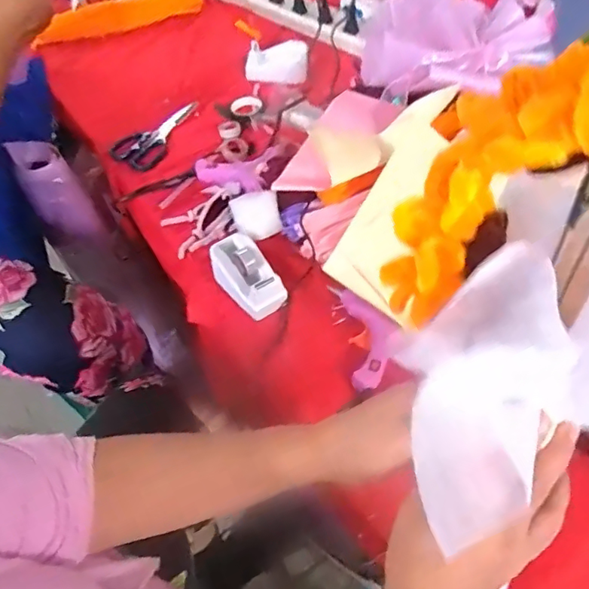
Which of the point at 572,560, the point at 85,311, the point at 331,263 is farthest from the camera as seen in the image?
the point at 85,311

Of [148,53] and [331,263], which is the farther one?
[148,53]

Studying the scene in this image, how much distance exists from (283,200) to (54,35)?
0.580 m

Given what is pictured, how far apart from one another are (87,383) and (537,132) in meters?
0.601

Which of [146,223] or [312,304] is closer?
[312,304]

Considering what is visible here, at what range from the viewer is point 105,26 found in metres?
1.009

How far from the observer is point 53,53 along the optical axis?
983 millimetres

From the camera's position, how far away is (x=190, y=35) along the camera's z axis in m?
1.009

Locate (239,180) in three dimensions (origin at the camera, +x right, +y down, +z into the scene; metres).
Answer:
(-0.075, -0.148, 0.739)

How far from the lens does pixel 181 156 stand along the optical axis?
2.646 ft

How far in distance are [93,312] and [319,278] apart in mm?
291

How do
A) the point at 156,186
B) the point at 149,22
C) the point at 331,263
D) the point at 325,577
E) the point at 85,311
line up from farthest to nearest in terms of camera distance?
the point at 149,22 > the point at 325,577 > the point at 156,186 > the point at 85,311 > the point at 331,263

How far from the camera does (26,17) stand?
0.670 meters

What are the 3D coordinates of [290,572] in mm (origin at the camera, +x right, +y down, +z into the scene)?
(-8, 517, 901)

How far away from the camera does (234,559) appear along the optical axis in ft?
2.898

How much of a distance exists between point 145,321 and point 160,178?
0.982 feet

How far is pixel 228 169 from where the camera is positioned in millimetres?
756

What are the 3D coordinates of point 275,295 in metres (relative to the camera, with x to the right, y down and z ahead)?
(-0.023, 0.005, 0.611)

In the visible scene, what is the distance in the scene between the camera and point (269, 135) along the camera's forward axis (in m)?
0.834

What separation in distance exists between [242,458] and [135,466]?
7.4 centimetres

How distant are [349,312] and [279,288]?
87 mm

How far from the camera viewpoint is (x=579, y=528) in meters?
0.451
